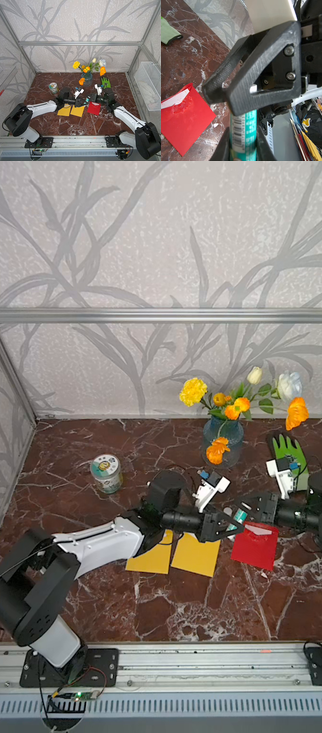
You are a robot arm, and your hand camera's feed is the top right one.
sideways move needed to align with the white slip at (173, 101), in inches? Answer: left: 6.4 in
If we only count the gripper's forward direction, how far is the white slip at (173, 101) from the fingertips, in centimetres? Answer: 10.4 cm
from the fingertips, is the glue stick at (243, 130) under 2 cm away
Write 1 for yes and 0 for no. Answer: 0
